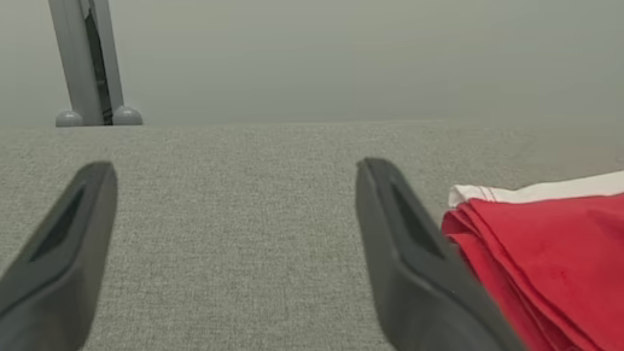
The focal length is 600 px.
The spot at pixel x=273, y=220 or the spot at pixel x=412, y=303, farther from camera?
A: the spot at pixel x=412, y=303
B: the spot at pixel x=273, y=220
B: the spot at pixel x=273, y=220
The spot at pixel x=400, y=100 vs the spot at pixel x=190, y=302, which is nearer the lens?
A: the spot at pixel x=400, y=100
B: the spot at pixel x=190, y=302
B: the spot at pixel x=190, y=302
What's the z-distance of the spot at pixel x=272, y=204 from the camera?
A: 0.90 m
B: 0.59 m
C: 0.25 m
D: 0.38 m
D: 0.38 m
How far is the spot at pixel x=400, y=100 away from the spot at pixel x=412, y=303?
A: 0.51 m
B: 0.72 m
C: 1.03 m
B: 0.72 m
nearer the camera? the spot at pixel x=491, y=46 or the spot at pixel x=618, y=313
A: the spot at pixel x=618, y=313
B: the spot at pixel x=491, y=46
A: the spot at pixel x=618, y=313
